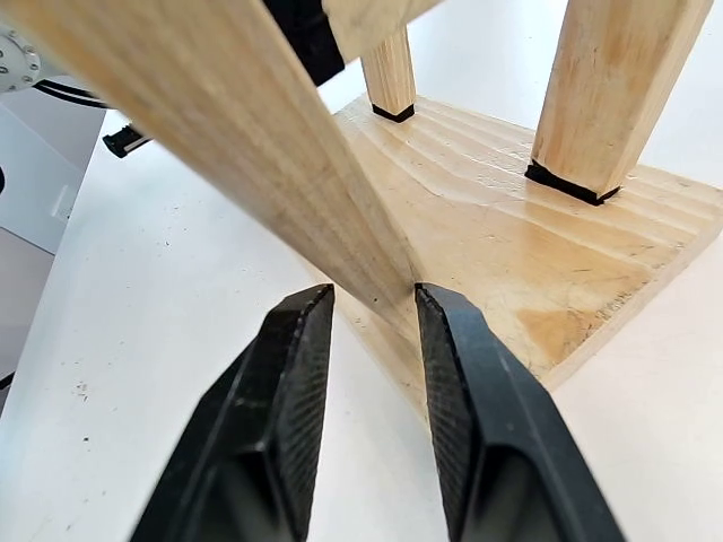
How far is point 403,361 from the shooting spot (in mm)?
140

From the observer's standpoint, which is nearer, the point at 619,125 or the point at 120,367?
the point at 619,125

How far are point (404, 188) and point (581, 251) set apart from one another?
0.336 feet

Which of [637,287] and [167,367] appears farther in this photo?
[167,367]

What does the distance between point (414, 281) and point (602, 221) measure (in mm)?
87

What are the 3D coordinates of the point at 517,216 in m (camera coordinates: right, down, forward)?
(0.070, -0.031, 0.160)

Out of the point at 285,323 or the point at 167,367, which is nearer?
the point at 285,323

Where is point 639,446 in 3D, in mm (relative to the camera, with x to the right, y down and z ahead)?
(82, 50, 104)

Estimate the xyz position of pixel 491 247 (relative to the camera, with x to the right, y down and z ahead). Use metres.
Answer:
(0.055, -0.016, 0.154)

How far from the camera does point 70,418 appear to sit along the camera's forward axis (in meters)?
0.201

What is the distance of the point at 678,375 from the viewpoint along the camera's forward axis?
11.0 centimetres

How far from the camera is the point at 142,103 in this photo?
52mm

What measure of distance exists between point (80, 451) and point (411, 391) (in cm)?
18.6

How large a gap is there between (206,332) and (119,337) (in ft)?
0.253

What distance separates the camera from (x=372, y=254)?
9.2 centimetres

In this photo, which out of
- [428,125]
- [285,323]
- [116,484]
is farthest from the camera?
[428,125]

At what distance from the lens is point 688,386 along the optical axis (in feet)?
0.353

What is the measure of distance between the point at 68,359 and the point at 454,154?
29.3 centimetres

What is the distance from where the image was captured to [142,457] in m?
0.167

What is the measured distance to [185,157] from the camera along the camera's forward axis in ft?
0.198

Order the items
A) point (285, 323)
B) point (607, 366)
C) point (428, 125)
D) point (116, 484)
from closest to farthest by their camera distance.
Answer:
1. point (285, 323)
2. point (607, 366)
3. point (116, 484)
4. point (428, 125)

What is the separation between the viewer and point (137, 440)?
0.571ft

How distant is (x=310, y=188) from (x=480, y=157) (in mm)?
158
